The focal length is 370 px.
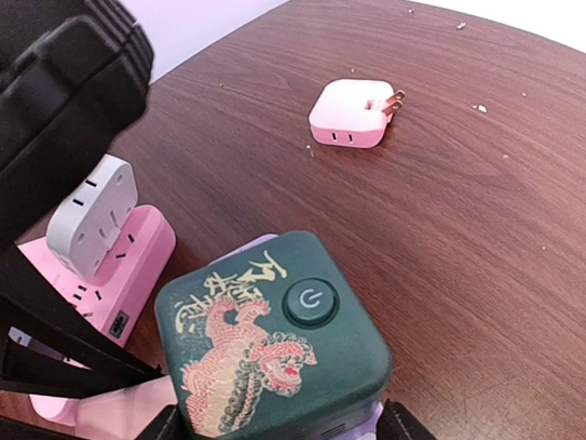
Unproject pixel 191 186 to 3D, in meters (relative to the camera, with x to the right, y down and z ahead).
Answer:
(-0.079, -0.026, 0.278)

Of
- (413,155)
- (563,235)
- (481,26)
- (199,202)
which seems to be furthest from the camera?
(481,26)

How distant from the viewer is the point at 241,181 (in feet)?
0.878

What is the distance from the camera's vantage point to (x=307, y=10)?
17.81 inches

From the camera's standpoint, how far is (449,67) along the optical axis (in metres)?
0.296

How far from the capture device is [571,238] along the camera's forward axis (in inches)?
6.81

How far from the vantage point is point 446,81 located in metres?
0.284

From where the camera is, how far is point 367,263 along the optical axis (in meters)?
0.201

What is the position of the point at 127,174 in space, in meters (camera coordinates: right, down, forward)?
(-0.094, -0.026, 0.193)

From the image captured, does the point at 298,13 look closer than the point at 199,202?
No

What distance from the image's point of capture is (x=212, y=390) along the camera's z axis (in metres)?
0.082

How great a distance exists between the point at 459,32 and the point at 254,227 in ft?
1.002

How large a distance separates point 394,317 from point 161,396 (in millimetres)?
121

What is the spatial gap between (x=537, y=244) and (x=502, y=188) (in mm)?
45

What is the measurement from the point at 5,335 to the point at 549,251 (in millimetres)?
251

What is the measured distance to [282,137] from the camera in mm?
286

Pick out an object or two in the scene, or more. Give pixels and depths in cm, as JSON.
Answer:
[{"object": "pink plug", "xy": [121, 411], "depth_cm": 9.7}, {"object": "green cube socket", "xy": [272, 338], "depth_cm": 8.9}, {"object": "white adapter", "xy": [89, 203], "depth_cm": 16.5}]

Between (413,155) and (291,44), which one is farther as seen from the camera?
(291,44)
